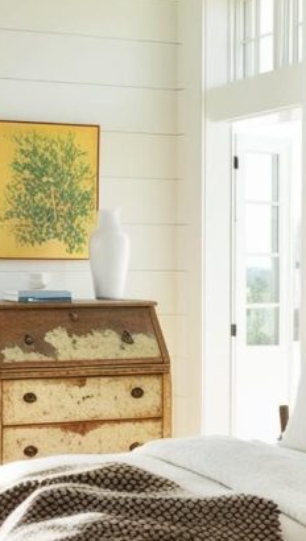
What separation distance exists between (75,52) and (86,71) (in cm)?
11

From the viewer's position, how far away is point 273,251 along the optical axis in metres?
6.42

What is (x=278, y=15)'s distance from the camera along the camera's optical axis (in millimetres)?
5808

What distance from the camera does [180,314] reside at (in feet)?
21.3

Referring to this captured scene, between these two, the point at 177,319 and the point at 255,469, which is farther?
the point at 177,319

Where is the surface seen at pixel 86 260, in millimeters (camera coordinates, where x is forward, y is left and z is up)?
(6298, 332, 48)

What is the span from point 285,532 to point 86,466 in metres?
0.85

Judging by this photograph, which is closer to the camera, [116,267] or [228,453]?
[228,453]

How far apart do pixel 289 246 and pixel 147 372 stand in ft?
4.02

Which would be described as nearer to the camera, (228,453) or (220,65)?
(228,453)

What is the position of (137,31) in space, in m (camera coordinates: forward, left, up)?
(6.47, 0.07, 1.21)

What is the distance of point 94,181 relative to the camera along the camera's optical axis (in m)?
6.33

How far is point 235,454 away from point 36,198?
9.31 ft

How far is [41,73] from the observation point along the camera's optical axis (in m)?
6.25

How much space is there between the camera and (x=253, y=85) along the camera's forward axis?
5822 millimetres

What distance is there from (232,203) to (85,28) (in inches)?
45.0

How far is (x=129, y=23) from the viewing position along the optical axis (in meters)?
6.45

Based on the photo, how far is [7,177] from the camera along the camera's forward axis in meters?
6.13

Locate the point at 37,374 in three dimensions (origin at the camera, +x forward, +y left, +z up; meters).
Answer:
(5.46, 0.50, -0.45)

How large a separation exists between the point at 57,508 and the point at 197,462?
63cm

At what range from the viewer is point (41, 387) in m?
5.48
